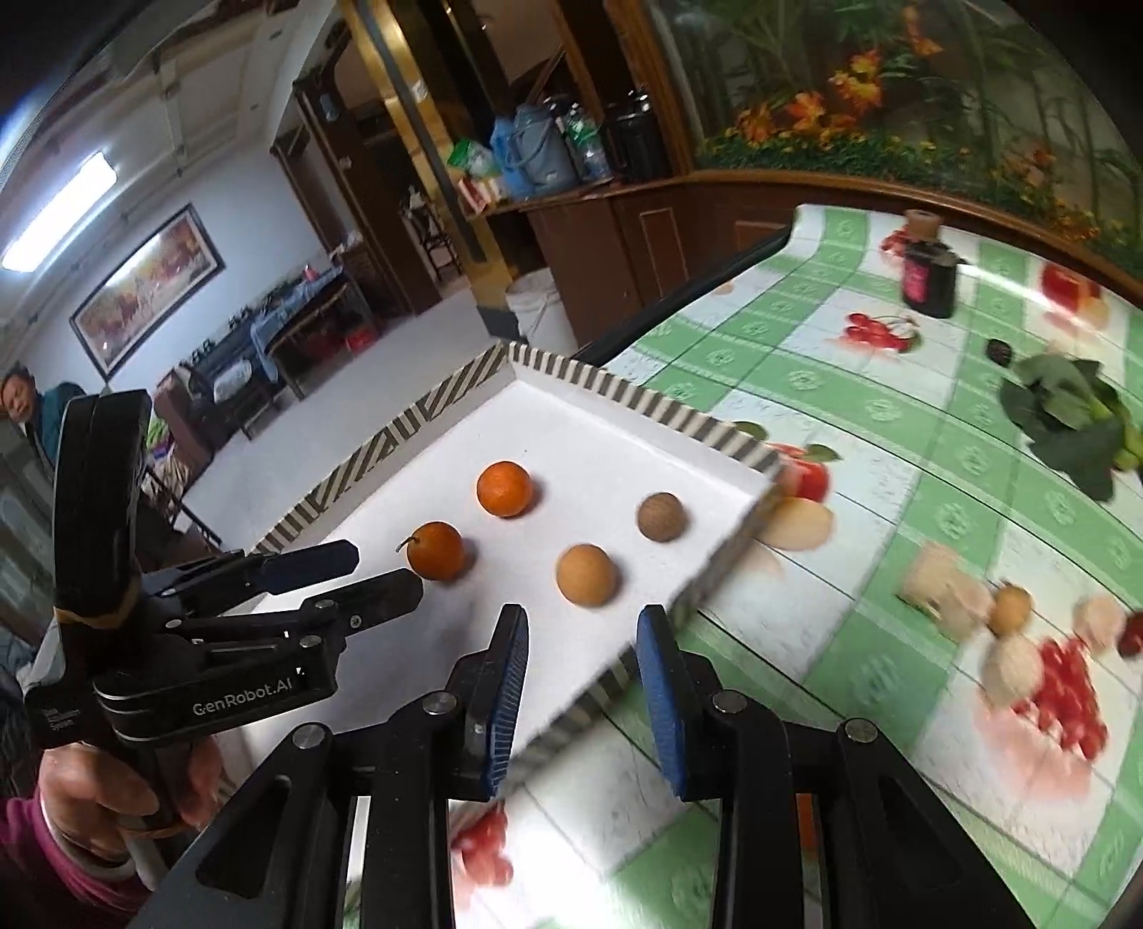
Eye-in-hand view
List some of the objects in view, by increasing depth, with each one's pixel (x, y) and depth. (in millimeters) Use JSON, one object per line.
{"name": "round brown fruit", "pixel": [586, 575], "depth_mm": 187}
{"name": "round brown fruit", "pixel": [661, 517], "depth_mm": 200}
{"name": "round brown fruit", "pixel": [435, 551], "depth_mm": 214}
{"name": "round brown fruit", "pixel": [505, 489], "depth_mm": 233}
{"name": "clear plastic bottle", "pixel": [581, 130], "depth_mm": 1091}
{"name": "white bucket", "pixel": [534, 299], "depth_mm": 1715}

